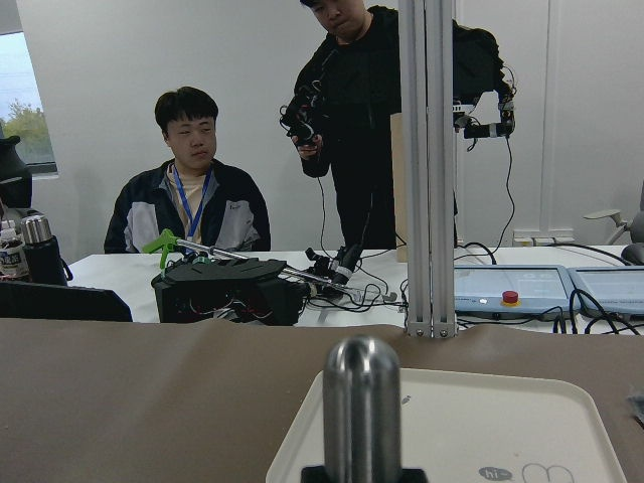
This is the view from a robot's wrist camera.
Q1. Not the pixel distance, the real one: how far is the point at (19, 284) from the point at (595, 258)? Reply in plain English.
A1. Roughly 1312 mm.

Q2. Is the point at (19, 284) more distant from the camera than 2000 mm? Write 1 for yes and 0 for no.
A2. 0

Q3. i need the depth for the point at (484, 278)
Reply in plain English.
A3. Close to 1037 mm.

